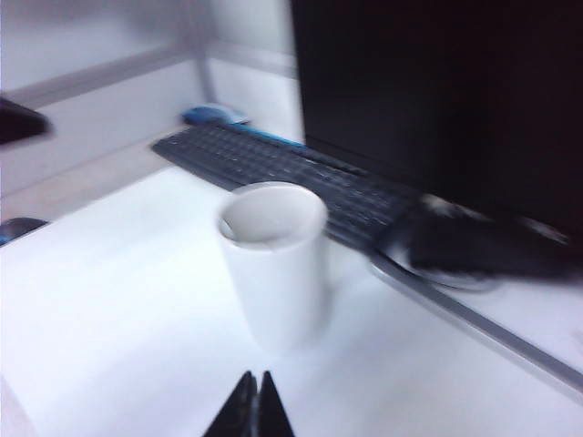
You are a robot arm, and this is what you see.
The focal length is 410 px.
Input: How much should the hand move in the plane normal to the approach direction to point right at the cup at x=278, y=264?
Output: Left by 0.7 centimeters, down by 9.3 centimeters.
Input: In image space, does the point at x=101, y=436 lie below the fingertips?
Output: Yes.
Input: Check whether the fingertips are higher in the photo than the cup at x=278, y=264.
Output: No.
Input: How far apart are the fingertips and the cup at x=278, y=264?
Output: 18.7 centimeters.
